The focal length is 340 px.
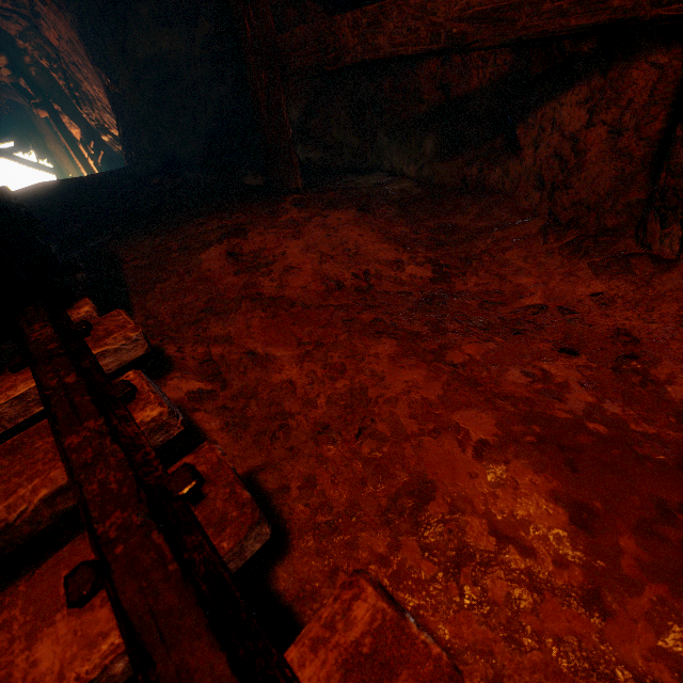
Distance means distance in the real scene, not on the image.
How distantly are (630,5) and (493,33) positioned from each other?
48cm

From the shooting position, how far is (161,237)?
7.75 ft

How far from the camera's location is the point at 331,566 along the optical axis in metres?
0.78

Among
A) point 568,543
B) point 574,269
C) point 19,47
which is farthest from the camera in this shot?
point 19,47

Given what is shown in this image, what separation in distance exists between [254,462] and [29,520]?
52cm

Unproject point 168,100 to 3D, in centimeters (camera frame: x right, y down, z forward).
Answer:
(-228, -317, 449)

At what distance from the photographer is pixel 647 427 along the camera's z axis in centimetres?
87

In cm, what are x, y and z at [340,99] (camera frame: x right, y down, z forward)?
(0, -222, 314)

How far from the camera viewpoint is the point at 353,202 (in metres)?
2.36

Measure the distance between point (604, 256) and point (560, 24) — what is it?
89 centimetres

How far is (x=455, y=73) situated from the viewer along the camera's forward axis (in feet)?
6.78

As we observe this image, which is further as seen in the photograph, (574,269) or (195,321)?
(195,321)

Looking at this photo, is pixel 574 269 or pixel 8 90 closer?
pixel 574 269

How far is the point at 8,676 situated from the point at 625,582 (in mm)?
1029

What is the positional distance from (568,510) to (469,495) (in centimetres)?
20

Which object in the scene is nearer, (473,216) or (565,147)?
(565,147)

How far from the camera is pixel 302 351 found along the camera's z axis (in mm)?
1403

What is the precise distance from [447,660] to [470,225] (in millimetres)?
1919

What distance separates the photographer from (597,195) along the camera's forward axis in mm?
1419

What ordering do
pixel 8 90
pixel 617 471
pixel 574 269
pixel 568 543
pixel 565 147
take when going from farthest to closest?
pixel 8 90
pixel 565 147
pixel 574 269
pixel 617 471
pixel 568 543

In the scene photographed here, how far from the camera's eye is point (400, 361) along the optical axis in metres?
1.20

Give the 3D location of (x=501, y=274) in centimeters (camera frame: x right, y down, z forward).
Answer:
(74, -31, 158)

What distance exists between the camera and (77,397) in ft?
2.60
